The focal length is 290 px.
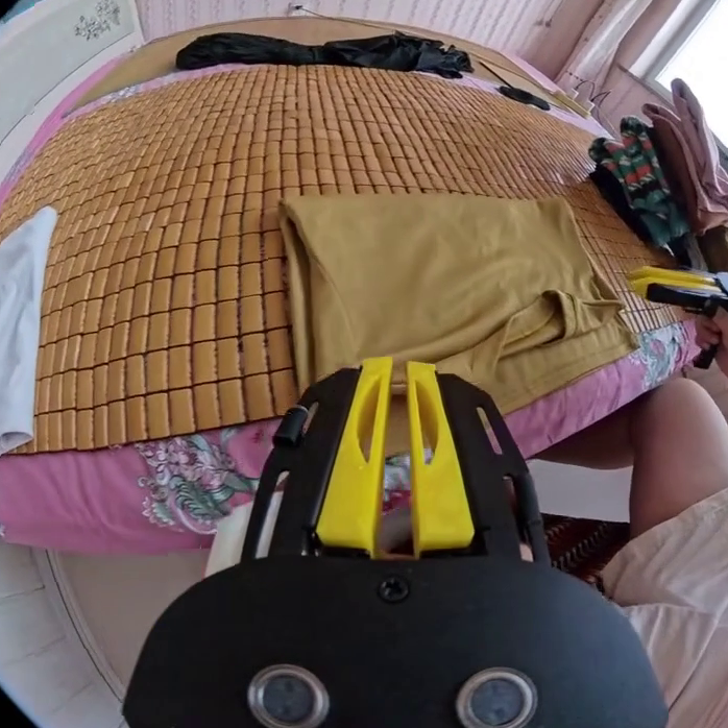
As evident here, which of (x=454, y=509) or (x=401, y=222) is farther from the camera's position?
(x=401, y=222)

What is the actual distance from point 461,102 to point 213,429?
939 millimetres

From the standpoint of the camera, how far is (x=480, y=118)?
567mm

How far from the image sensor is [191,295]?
306mm

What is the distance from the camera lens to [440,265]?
14.13 inches

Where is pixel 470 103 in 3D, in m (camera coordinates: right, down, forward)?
(0.274, -0.743, 0.600)

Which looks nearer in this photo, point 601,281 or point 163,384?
point 163,384

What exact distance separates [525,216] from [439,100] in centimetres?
46.8

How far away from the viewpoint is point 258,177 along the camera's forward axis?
378mm

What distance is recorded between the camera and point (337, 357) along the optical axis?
301mm

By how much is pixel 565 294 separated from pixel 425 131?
17.42 inches

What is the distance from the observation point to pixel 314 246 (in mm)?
326

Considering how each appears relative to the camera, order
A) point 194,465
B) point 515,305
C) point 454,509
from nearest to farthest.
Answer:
point 454,509
point 194,465
point 515,305

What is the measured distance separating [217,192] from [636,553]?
2.557 feet

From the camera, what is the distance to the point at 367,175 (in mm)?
413

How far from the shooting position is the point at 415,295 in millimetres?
340

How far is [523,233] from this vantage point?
0.41 m

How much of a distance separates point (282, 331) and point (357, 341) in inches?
3.16

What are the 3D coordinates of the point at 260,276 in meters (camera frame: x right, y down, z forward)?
(-0.122, -0.099, 0.324)

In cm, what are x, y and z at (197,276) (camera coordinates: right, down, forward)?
(-19.9, -9.9, 31.3)

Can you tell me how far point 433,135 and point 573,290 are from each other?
0.42 metres

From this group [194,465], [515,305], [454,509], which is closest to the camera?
[454,509]

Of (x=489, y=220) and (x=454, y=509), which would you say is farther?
(x=489, y=220)
